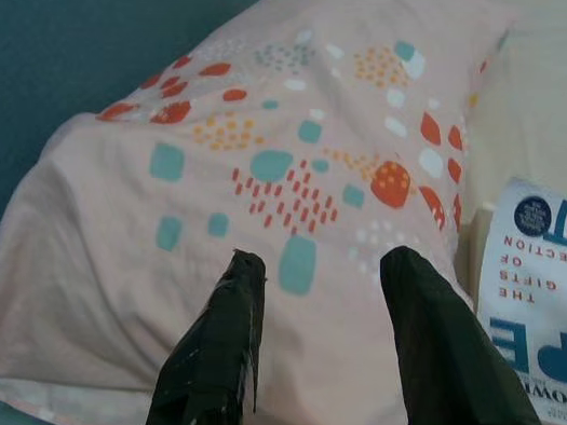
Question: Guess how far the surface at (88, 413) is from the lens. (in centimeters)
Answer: about 34.3 centimeters

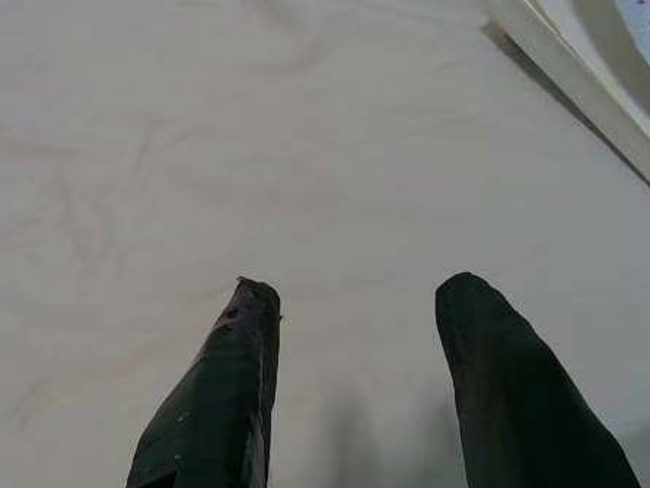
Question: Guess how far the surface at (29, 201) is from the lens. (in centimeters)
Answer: about 36.1 centimeters

